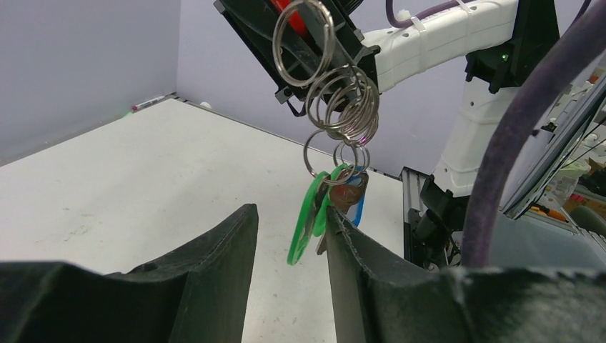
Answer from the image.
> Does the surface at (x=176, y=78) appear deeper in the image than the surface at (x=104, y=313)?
Yes.
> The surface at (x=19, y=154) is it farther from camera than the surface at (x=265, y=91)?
No.
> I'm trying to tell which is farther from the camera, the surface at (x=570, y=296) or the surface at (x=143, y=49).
The surface at (x=143, y=49).
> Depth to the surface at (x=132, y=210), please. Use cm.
Around 50.6 cm.
